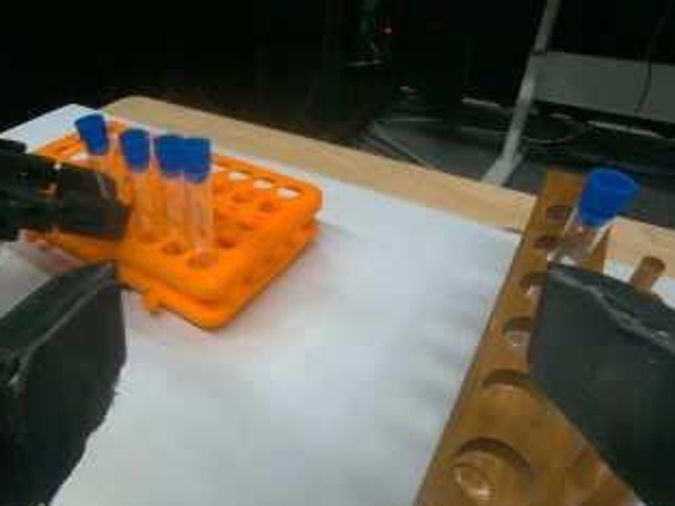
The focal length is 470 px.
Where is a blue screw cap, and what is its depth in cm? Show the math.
Location: (611, 187)
Opposite edges: (591, 224), (617, 172)
Size in pixels = sqrt((617 - 591)**2 + (224 - 172)**2) = 58 px
Actual size ~ 2.2 cm
Distance from the camera = focal length * actual size / size in pixels = 470 * 2.2 / 58 = 17.8 cm
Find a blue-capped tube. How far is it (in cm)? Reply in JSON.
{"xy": [135, 137], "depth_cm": 24.6}
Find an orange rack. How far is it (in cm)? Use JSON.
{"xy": [265, 202], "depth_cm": 32.2}
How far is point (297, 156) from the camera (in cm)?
51.0
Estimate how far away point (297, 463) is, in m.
0.23
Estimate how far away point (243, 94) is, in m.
1.64
